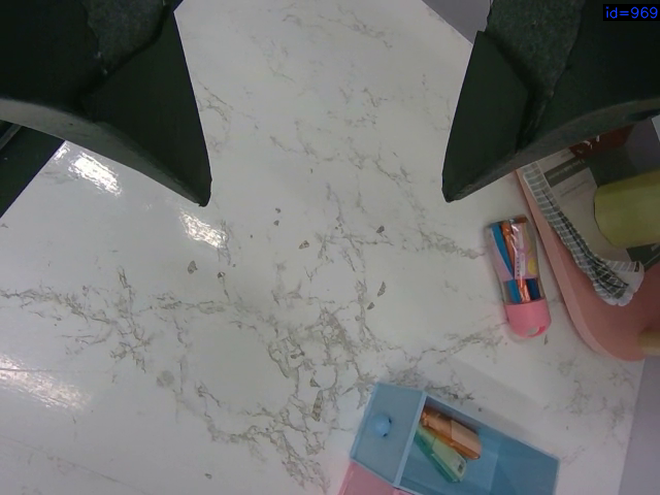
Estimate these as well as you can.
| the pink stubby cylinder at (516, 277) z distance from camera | 0.433 m |
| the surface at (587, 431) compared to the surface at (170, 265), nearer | the surface at (170, 265) |
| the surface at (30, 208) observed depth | 0.310 m |
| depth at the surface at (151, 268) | 0.334 m |
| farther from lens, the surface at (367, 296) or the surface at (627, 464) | the surface at (627, 464) |
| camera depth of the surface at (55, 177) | 0.319 m |
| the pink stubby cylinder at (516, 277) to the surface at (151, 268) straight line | 0.365 m |
